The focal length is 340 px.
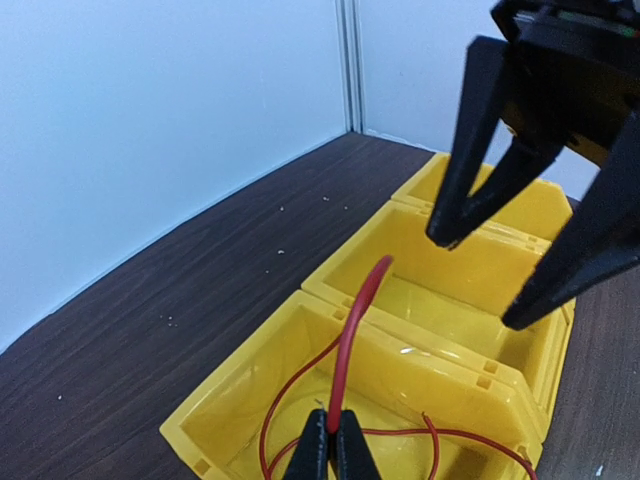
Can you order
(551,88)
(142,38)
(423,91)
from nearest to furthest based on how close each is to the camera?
(551,88)
(142,38)
(423,91)

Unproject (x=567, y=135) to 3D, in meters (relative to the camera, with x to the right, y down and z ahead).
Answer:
(0.100, -0.048, 0.111)

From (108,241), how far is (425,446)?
0.424 metres

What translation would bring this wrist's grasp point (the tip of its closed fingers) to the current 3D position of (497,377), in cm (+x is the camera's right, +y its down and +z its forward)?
(8.3, 1.1, 5.2)

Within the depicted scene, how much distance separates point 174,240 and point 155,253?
0.101 ft

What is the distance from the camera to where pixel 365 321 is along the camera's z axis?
0.603ft

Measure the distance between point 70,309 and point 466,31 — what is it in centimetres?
67.8

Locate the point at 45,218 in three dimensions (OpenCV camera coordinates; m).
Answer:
(-0.337, -0.037, 0.302)

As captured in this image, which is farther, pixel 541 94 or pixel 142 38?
pixel 142 38

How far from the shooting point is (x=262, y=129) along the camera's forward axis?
50.6 centimetres

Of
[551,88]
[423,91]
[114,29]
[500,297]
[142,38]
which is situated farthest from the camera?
[423,91]

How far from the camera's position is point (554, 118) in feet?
0.359

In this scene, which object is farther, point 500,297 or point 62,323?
point 62,323

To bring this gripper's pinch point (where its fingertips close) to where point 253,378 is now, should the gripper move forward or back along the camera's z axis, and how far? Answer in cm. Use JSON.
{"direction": "forward", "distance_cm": 8.7}

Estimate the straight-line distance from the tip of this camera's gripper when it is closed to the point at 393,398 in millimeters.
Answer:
122

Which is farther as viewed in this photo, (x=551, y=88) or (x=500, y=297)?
(x=500, y=297)

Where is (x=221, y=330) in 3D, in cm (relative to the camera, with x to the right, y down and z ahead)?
(-9.6, 7.2, 28.6)

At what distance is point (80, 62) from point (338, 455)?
43.3 centimetres

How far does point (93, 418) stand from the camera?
0.706 ft

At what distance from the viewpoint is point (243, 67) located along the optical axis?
0.437m

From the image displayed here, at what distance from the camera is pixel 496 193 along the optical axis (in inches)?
4.90

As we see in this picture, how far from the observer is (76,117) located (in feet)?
0.959

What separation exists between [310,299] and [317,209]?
234 millimetres

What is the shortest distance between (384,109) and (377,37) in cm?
14.5

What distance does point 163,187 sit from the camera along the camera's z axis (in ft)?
1.365

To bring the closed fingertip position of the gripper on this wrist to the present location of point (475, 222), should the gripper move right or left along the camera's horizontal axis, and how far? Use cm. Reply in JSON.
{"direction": "right", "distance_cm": 5.9}

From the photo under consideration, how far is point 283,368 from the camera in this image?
205 mm
